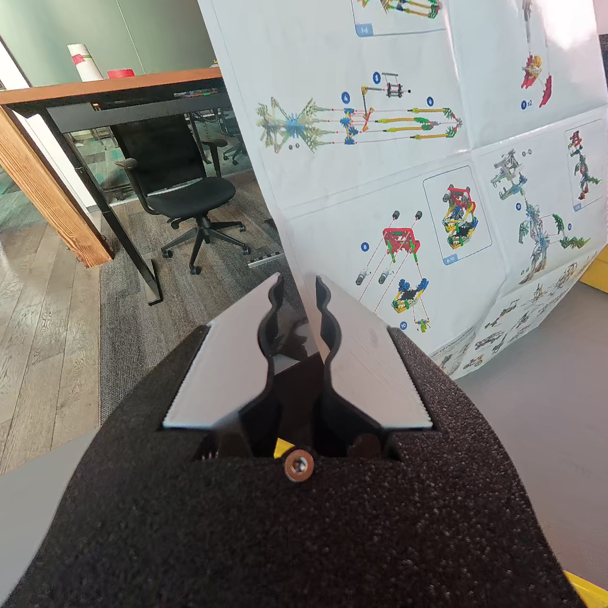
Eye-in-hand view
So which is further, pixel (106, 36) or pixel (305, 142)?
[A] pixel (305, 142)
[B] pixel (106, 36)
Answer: B
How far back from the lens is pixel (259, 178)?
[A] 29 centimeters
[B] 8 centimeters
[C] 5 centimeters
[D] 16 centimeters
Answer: D
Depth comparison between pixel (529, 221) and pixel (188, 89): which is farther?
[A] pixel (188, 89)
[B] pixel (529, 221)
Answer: A
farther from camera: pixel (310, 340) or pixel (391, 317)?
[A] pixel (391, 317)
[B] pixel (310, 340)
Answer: B
